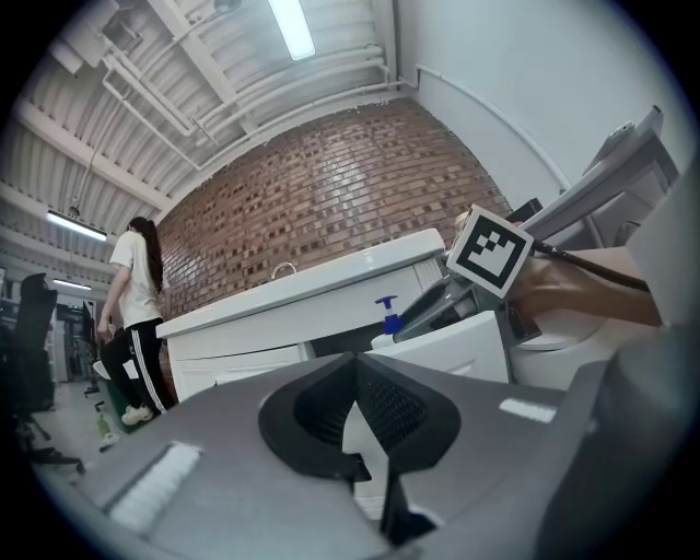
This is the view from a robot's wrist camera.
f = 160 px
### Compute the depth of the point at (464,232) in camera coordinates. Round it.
13 cm

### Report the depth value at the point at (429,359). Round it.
11 cm

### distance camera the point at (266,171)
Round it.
105 cm

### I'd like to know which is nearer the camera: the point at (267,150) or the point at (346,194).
the point at (346,194)

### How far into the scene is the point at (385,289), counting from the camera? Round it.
33 cm

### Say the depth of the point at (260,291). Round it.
34 cm

